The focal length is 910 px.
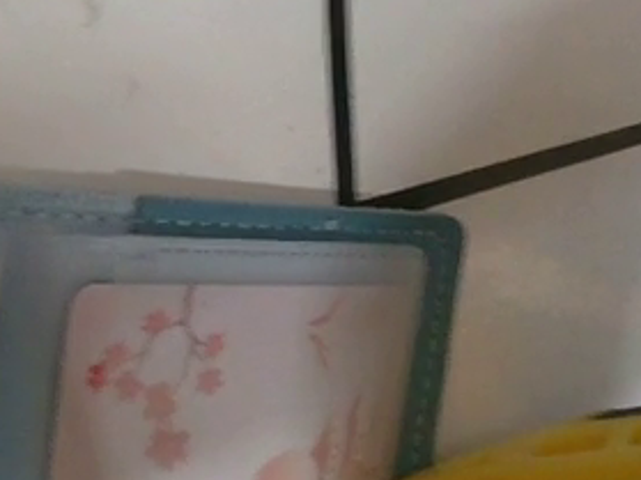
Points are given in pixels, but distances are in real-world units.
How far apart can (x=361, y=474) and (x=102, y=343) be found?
0.169ft

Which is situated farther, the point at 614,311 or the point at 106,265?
the point at 614,311

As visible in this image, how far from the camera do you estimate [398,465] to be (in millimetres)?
144

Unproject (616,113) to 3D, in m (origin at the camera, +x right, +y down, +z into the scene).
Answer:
(0.050, -0.021, 0.166)

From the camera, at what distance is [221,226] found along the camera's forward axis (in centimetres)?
11.5

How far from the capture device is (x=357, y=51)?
12.5cm

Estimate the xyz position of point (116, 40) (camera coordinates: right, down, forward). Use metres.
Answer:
(-0.023, -0.023, 0.102)

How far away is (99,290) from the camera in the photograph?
10.5cm

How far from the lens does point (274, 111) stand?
0.389 feet

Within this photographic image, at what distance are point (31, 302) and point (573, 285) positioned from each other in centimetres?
10.3

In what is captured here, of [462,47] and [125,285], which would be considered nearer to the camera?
[125,285]

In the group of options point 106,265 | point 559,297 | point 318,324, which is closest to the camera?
point 106,265

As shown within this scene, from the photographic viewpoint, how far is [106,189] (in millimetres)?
105

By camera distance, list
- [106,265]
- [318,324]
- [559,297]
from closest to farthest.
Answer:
[106,265] → [318,324] → [559,297]

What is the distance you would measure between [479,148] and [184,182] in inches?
2.07

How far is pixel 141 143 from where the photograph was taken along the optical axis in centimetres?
10.7

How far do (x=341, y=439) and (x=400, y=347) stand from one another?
0.054 ft

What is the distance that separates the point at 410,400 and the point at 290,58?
5.7 centimetres

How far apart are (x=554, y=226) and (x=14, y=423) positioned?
9.9cm

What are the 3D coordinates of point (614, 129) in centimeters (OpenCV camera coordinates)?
(4.9, -1.9, 16.6)

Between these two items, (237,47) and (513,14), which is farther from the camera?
(513,14)

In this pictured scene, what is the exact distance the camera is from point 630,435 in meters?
0.14

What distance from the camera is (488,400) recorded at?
159 mm
